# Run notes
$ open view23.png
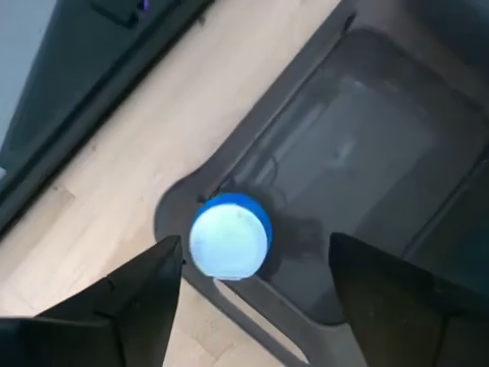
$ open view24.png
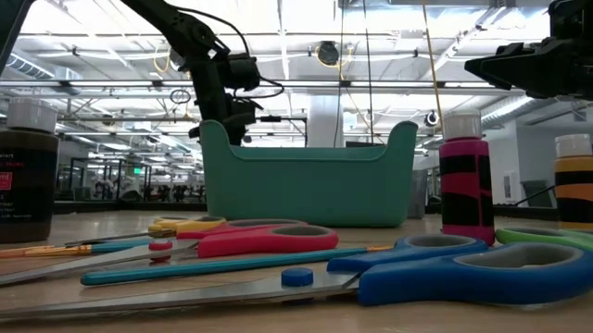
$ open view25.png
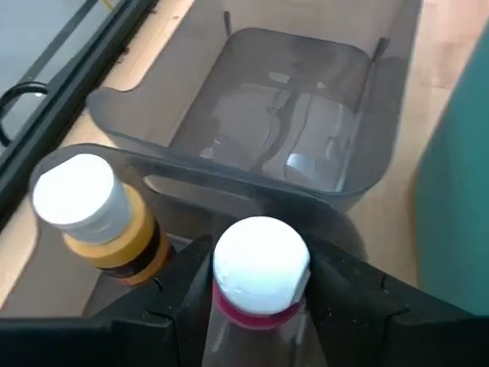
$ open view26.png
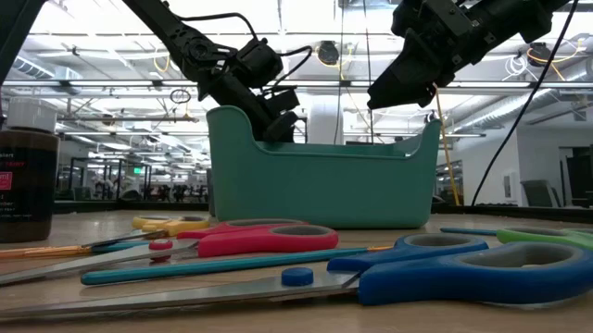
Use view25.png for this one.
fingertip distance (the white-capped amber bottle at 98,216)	2.1 inches
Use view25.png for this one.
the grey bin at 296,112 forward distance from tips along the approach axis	5.8 inches
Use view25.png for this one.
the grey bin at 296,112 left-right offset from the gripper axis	1.7 inches to the right
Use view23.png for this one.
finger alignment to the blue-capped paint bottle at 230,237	0.3 inches to the left, 0.0 inches up
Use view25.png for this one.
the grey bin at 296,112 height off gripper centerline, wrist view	1.0 inches up
